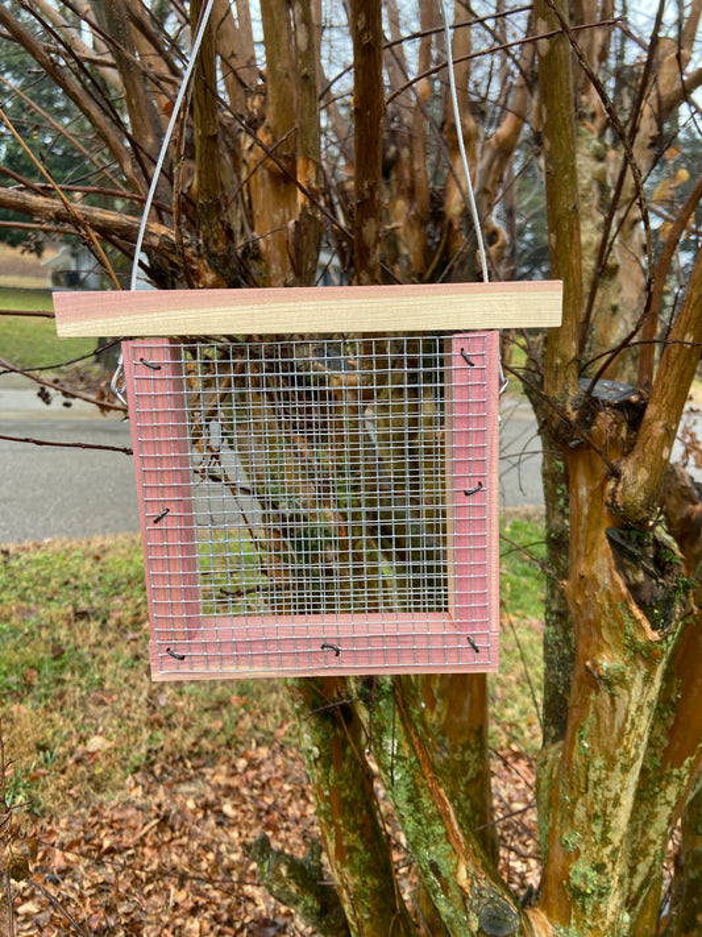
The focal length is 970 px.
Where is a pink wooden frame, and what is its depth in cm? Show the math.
Position in the image: (316, 633)
Edge pixels: (142, 538), (495, 554)
Span in pixels = sqrt((495 - 142)^2 + (554 - 538)^2) = 353 px
Physical span ≈ 17.5 cm
Distance = focal length * physical span / span in pixels = 970 * 17.5 / 353 = 48.1 cm
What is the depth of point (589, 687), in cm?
51.6
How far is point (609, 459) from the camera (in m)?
0.502
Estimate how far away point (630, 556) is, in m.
0.500
